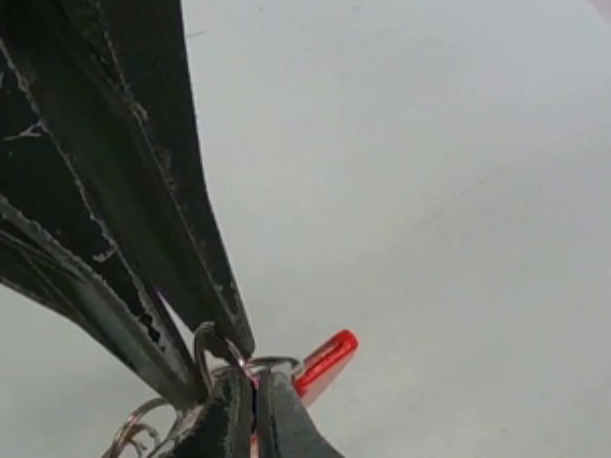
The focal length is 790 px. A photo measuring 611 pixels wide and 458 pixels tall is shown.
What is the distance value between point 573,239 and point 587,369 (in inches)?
4.02

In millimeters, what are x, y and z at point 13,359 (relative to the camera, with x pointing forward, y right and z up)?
(386, -148, -66)

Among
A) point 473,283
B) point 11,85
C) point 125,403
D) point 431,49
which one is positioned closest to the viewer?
point 11,85

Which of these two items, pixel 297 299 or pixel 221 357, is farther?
pixel 297 299

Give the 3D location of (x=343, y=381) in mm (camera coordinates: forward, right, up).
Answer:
(440, 21, -86)

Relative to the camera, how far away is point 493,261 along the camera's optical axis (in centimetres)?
52.6

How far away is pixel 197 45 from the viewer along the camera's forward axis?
0.548 metres

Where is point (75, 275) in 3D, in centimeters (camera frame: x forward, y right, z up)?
(13.0, -3.9, -0.8)

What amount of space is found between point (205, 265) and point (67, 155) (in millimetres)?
33

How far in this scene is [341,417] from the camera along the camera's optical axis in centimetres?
42.6

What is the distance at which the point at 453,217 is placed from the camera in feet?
1.761

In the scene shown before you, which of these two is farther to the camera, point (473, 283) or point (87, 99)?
point (473, 283)

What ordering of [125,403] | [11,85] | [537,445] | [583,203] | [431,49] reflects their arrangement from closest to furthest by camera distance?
[11,85] < [125,403] < [537,445] < [583,203] < [431,49]

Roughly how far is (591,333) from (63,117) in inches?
18.30

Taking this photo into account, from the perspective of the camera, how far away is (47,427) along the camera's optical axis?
37.2 centimetres

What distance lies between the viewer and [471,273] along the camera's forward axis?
515 millimetres

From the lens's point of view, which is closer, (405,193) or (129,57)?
(129,57)

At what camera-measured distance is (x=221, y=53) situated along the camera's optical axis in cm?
55.2

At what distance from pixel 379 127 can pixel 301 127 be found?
2.36 inches

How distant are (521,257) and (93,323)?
0.435 meters

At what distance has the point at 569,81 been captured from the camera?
2.174ft

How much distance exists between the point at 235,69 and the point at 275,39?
0.157ft

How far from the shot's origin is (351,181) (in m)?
0.525
